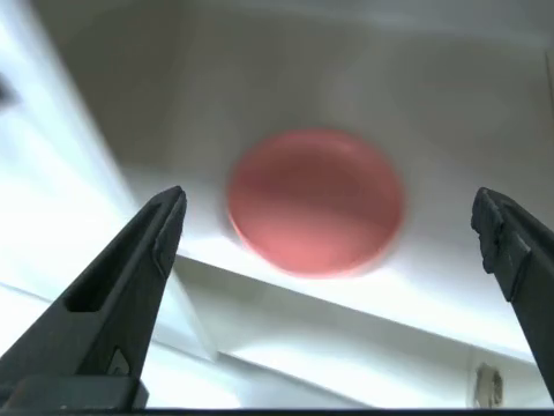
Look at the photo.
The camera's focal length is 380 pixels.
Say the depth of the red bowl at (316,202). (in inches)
13.4 inches
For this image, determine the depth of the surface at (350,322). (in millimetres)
553 millimetres
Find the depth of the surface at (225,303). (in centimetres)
60.3 centimetres
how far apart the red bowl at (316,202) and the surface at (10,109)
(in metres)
0.227 metres
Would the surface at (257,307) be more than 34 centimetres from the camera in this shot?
yes
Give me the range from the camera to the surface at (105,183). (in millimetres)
284 millimetres
